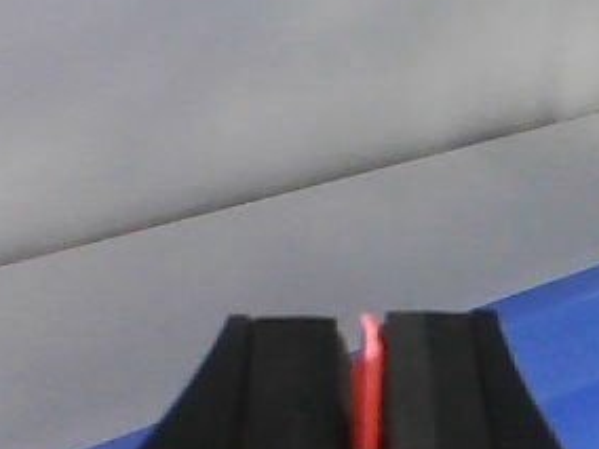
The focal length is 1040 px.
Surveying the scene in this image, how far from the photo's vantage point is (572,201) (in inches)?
19.54

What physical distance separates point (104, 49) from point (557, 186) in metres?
0.228

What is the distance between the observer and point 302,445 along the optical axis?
94mm

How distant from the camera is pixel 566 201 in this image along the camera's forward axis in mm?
497

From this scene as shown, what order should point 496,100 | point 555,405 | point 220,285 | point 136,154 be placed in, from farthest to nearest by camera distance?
point 496,100, point 136,154, point 220,285, point 555,405

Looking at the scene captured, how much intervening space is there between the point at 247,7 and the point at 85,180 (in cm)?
10.9

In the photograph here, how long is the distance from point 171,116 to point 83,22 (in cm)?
6.2

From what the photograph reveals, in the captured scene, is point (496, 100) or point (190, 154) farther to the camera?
point (496, 100)

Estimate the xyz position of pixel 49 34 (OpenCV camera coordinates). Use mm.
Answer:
(-107, -82, 447)

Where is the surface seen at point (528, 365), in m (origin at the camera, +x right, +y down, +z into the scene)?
(0.079, 0.049, 0.361)

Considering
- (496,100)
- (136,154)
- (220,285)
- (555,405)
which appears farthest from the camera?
(496,100)

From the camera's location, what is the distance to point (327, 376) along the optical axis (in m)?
0.105

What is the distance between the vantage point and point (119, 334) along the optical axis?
422mm

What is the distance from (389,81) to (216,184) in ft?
0.340

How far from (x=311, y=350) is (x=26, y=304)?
1.167ft

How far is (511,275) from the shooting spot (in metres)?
0.442

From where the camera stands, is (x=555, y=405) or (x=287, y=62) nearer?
(x=555, y=405)

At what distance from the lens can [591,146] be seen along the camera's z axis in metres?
0.549

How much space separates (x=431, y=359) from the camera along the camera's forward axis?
105 mm

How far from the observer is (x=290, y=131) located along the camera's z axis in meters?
0.517

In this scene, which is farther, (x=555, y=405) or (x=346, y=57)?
(x=346, y=57)

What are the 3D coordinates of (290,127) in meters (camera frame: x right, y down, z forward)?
(-0.005, -0.048, 0.516)
